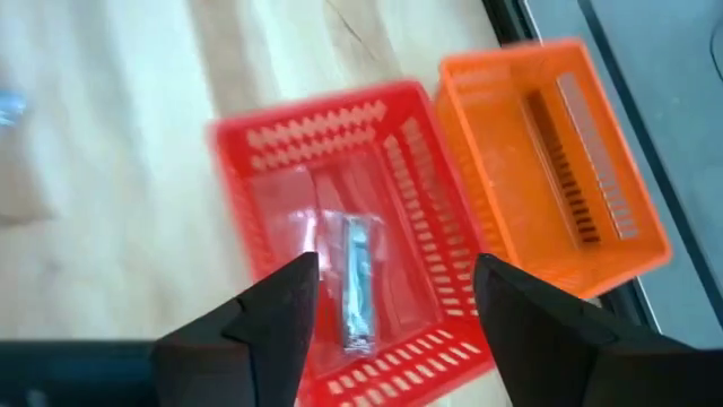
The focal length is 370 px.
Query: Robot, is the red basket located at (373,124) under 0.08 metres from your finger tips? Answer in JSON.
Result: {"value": false}
